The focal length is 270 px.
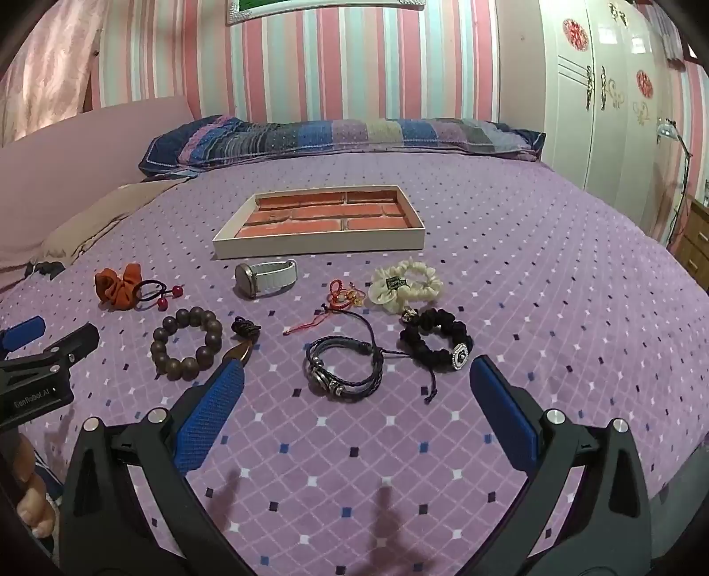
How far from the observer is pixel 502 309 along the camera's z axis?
282 mm

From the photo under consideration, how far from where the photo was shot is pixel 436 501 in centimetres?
14.0

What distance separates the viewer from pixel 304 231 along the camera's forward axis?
1.548 feet

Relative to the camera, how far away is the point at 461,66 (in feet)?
4.352

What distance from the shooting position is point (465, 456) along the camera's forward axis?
164mm

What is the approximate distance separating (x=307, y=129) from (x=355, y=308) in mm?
1162

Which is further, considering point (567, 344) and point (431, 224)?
point (431, 224)

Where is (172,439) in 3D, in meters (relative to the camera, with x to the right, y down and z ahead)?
(-0.052, 0.045, 0.055)

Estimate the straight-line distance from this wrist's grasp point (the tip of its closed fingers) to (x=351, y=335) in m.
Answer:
0.137

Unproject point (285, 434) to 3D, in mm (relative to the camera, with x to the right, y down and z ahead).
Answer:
(-53, 119, 185)

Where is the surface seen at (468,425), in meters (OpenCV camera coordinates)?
(0.091, 0.114, 0.183)

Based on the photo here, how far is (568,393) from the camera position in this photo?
0.182 meters

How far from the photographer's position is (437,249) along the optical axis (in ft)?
1.331

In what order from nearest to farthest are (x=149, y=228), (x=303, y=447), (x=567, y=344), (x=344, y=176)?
(x=303, y=447)
(x=567, y=344)
(x=149, y=228)
(x=344, y=176)

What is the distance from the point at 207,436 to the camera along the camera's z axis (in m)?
0.072

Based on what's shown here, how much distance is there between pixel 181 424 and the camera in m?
0.061

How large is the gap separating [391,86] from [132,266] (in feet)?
5.949

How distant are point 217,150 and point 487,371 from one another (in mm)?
1473

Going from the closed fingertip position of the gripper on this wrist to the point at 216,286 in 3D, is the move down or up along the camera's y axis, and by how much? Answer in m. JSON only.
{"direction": "up", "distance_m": 0.030}

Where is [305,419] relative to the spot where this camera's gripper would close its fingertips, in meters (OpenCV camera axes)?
(-0.040, 0.073, 0.067)

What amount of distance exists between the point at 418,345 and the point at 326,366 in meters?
0.084

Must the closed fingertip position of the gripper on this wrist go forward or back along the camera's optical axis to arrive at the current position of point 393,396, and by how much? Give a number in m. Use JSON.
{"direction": "forward", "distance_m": 0.079}

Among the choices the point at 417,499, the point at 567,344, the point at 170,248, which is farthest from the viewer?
the point at 170,248

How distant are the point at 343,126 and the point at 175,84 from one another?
5.000 feet

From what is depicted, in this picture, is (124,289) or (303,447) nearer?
(303,447)

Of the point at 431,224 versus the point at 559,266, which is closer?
the point at 559,266

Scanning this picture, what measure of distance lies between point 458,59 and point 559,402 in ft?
6.674
